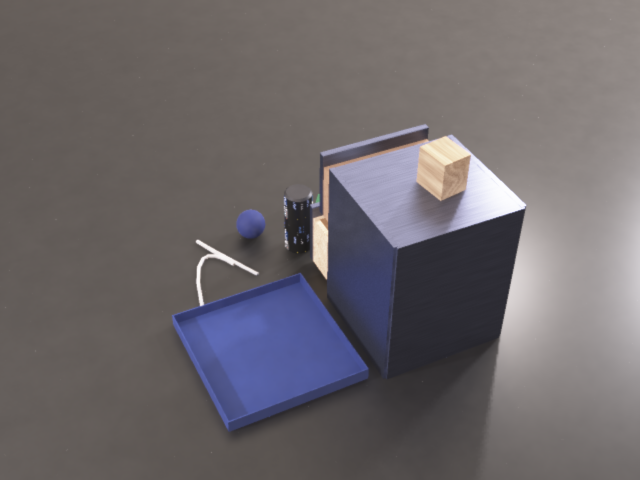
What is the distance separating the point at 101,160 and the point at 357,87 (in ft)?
2.139

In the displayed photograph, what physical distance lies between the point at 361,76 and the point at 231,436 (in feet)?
3.718

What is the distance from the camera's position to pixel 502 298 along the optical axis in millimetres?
1509

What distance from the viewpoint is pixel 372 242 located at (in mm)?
1382

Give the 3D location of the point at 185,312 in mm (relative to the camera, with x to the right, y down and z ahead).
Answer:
(-237, 128, 1587)

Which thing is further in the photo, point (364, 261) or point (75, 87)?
point (75, 87)

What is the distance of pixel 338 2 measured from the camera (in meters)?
2.567

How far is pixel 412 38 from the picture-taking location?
94.76 inches

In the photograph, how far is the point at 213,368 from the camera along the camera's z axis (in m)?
1.514

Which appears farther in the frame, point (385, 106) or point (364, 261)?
point (385, 106)

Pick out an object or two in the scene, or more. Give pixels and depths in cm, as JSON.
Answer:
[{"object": "can", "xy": [297, 218], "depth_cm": 168.0}, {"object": "ball", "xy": [250, 224], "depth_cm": 173.6}]

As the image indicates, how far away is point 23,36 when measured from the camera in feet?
7.872

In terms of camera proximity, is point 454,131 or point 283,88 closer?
point 454,131

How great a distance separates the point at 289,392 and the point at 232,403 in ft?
0.311

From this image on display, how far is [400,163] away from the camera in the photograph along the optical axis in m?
1.475

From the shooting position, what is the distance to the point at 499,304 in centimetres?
151.5

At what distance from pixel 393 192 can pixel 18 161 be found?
95.6 centimetres

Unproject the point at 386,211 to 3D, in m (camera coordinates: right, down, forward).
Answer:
(0.102, -0.044, 1.379)
